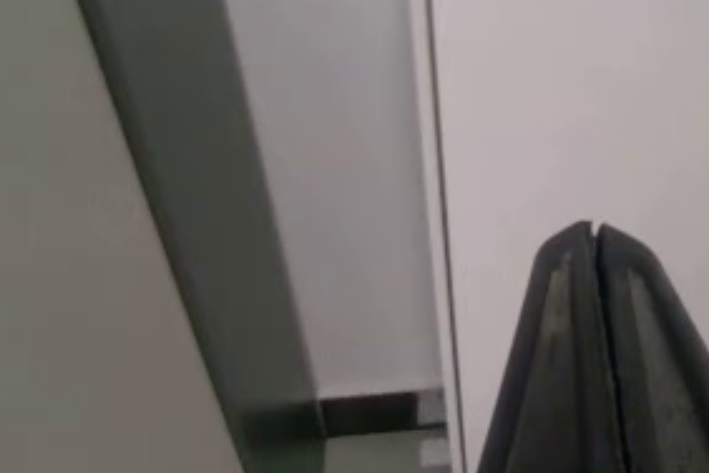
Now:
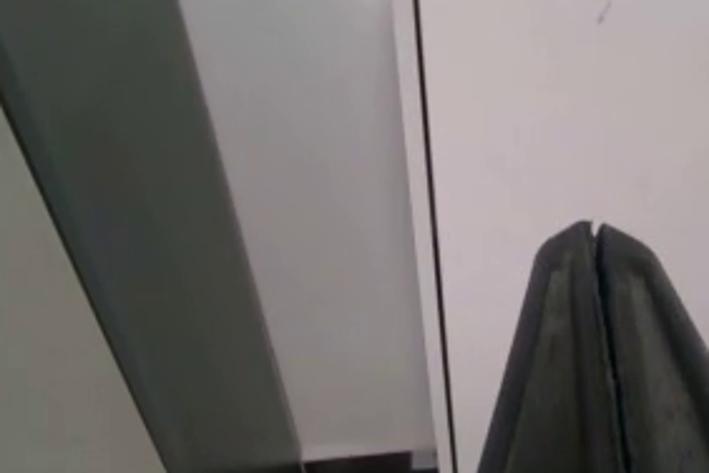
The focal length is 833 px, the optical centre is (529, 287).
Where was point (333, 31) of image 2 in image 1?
out of view
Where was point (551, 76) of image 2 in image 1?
[535, 0]
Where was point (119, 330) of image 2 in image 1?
[171, 226]
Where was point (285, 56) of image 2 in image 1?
[308, 11]
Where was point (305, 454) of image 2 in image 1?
[320, 392]
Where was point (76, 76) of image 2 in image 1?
[139, 6]
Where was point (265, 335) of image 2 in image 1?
[286, 273]
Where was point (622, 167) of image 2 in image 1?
[596, 83]
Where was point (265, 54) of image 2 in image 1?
[290, 8]
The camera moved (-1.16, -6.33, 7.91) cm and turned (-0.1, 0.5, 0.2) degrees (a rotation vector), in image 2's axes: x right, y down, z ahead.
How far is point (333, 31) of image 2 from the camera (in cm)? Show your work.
Same point in image 1: out of view, so can't triangulate
Estimated depth ≈ 63.6 cm
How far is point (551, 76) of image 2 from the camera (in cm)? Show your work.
Same point in image 1: (535, 0)
Lens distortion: small
Without the rotation = (535, 0) rotated by (0.1, -0.5, -0.2) degrees = (527, -2)
Shift in y = -2 − 76 = -78 px
Pixels from centre = -2 − 287 = -289 px
Depth = (focal length × move down − pixels from centre × move ahead) / shift = (833 × (-6.33) − (-289) × 7.91) / (-78) = (-5272.89 − (-2285.99)) / (-78) = -2986.9 / (-78) = 38.3 cm
